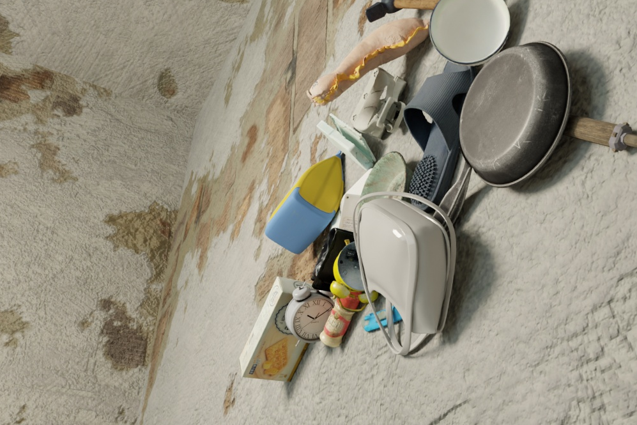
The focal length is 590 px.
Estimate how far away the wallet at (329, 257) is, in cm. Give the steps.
Opposite edges: (343, 229), (318, 289)
Real size parallel to the image plane ≈ 11.4 cm
Apparent size = √((343 − 318)² + (289 − 229)²) = 65 px
Depth = focal length × real size ÷ apparent size = 590 × 11.4 ÷ 65 = 103.5 cm
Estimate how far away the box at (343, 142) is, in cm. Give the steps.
Opposite edges: (321, 120), (371, 168)
Real size parallel to the image plane ≈ 14.2 cm
Apparent size = √((371 − 321)² + (168 − 120)²) = 69 px
Depth = focal length × real size ÷ apparent size = 590 × 14.2 ÷ 69 = 121.4 cm
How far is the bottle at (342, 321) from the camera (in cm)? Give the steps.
Opposite edges: (350, 295), (328, 346)
Real size parallel to the image plane ≈ 9.7 cm
Apparent size = √((350 − 328)² + (346 − 295)²) = 56 px
Depth = focal length × real size ÷ apparent size = 590 × 9.7 ÷ 56 = 102.2 cm
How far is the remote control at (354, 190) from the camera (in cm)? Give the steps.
Opposite edges: (372, 168), (340, 211)
Real size parallel to the image plane ≈ 10.6 cm
Apparent size = √((372 − 340)² + (211 − 168)²) = 54 px
Depth = focal length × real size ÷ apparent size = 590 × 10.6 ÷ 54 = 115.8 cm
